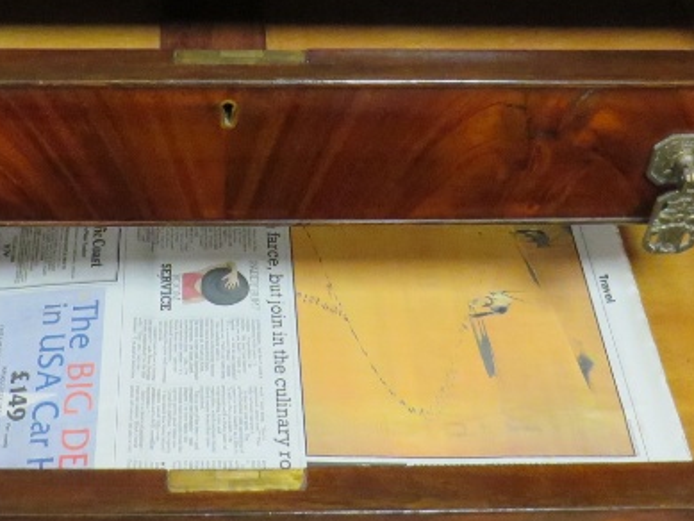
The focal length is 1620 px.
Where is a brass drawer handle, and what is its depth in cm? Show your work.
Pixel: (684, 190)
Edge pixels: (668, 252), (693, 132)
Size in pixels = √((693 − 668)² + (252 − 132)²) = 123 px
Real size ≈ 6.2 cm
Depth = focal length × real size ÷ size in pixels = 1620 × 6.2 ÷ 123 = 81.7 cm
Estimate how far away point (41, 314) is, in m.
1.008
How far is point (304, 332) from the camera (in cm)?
100.3
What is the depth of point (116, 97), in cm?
78.0
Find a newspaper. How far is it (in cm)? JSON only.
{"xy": [157, 350], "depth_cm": 98.1}
